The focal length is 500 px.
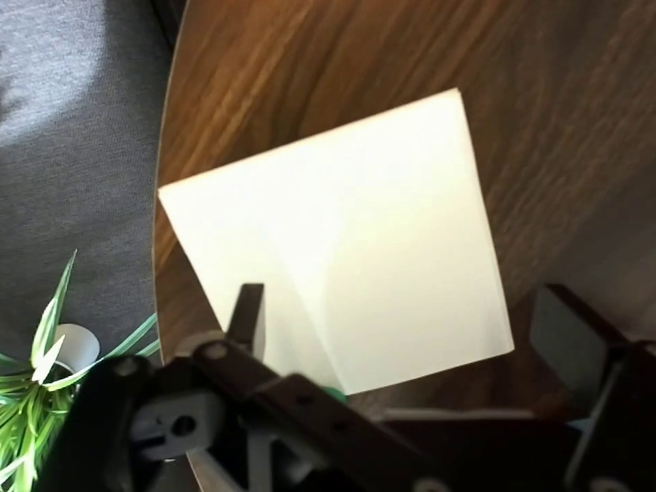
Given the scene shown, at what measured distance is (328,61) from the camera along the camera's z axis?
0.597 feet

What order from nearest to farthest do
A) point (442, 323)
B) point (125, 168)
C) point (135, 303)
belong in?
point (442, 323) → point (125, 168) → point (135, 303)

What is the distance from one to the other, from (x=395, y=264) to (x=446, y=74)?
7.8 cm

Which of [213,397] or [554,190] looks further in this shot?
[554,190]

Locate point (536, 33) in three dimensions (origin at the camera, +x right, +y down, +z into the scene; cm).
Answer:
(7.4, -7.6, 18.3)

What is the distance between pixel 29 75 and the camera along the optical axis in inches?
29.58

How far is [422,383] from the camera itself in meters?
0.243

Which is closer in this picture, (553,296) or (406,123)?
(553,296)

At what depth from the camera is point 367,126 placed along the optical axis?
19.2 cm

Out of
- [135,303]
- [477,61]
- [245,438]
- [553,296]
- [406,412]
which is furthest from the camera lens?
[135,303]

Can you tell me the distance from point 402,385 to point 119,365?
16.5 centimetres

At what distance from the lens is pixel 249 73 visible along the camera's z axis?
0.596ft

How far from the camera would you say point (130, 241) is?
2.826 feet

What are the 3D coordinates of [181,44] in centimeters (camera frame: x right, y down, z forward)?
(-5.2, -7.2, 17.6)

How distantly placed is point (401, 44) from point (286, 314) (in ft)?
0.391

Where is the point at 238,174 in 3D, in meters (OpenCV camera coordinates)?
(-0.035, -0.028, 0.196)

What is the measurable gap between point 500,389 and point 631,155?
11.9 cm

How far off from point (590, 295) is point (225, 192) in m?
0.165

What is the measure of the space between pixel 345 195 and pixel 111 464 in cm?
14.1

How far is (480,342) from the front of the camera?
0.764 feet

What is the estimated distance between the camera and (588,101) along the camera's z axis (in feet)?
0.633

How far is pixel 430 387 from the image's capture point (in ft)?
0.800

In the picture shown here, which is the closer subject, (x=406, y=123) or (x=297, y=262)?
(x=406, y=123)
